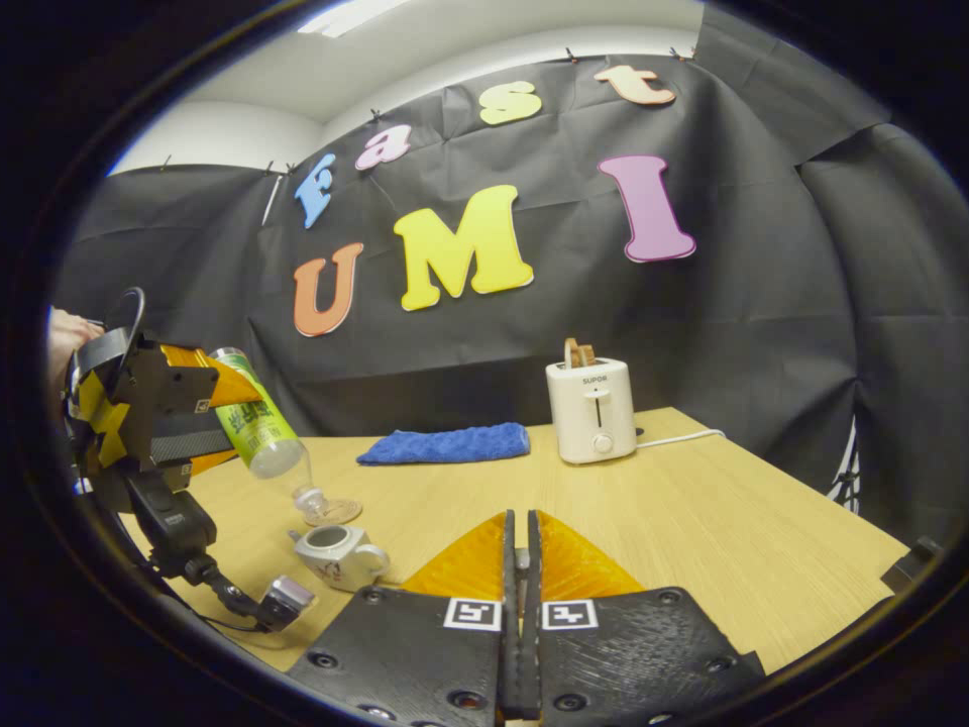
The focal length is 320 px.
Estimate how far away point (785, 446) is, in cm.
53.7
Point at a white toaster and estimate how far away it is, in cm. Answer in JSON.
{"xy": [593, 409], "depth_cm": 46.7}
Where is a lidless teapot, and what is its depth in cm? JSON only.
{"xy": [337, 554], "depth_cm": 18.0}
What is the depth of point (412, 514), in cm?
36.6
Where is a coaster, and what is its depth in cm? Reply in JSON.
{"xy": [333, 510], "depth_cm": 35.9}
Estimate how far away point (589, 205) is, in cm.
63.5
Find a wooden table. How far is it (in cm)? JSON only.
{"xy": [735, 515], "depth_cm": 24.5}
